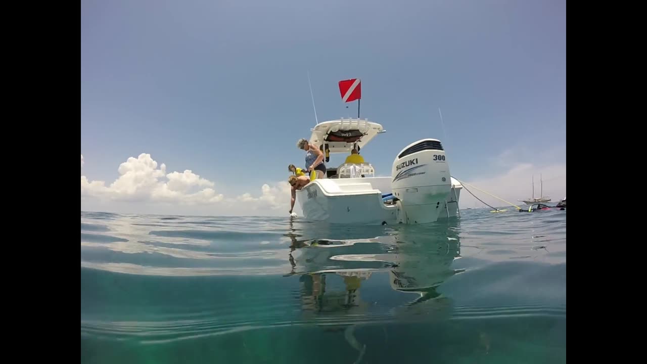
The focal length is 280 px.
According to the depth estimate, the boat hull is 4.16 m from the camera.
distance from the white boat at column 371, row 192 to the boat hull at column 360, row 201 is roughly 0.22 m
